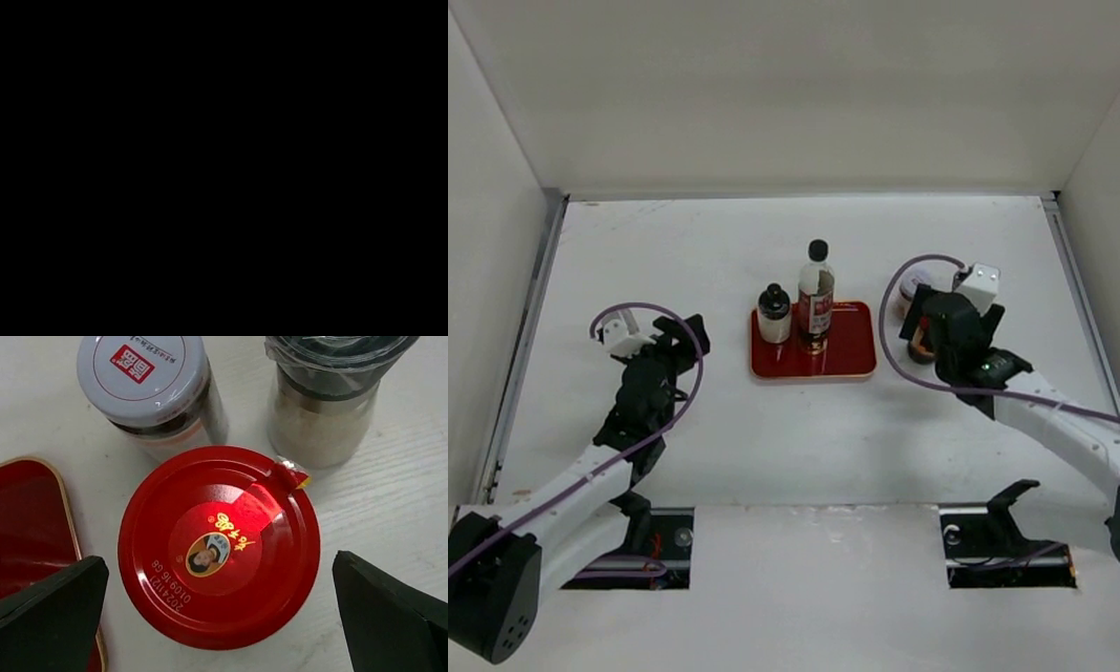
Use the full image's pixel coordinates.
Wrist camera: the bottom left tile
The off-center distance of the tray at <15, 518> from the gripper centerline is 14.4cm to the left.
Moving straight along its axis, the tool tip reaches the level of the tray at <15, 518> after 9.8cm.
The z-distance from the camera to the red-lidded jar at <219, 529> is 13.0cm.
